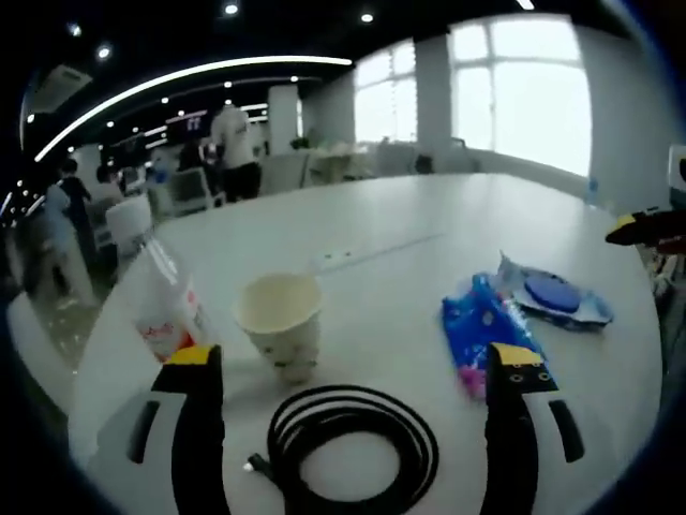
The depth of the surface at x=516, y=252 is 36.3 cm.
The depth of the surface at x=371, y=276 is 32.3 cm.
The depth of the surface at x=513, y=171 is 181.8 cm.
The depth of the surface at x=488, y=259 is 34.9 cm.
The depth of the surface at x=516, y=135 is 165.0 cm.
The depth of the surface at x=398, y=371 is 18.2 cm.
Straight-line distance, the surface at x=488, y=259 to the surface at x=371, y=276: 21.5 cm.
